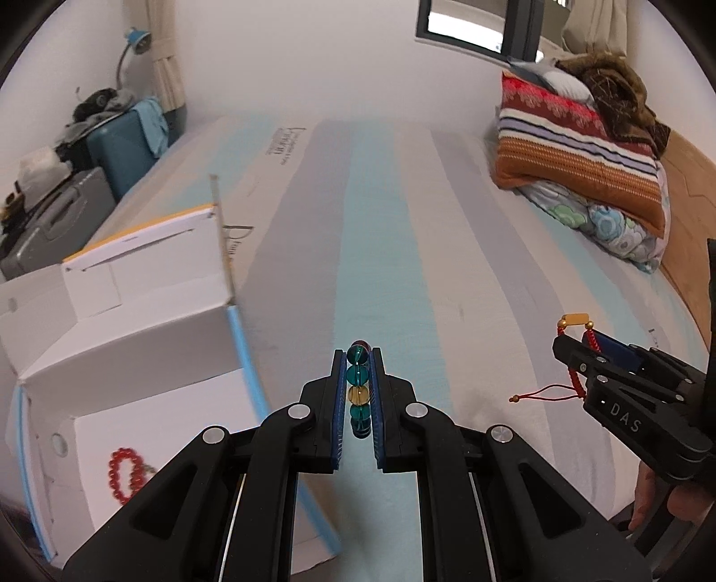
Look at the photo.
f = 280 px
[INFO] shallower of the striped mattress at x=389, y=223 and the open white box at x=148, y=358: The open white box.
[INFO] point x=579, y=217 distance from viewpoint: 65.4 cm.
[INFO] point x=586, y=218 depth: 64.2 cm.
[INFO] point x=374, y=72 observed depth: 80.6 cm.
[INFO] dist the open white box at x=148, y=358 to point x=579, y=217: 109.5 cm.
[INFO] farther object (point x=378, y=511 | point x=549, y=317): Point x=549, y=317.
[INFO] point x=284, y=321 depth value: 36.9 cm.
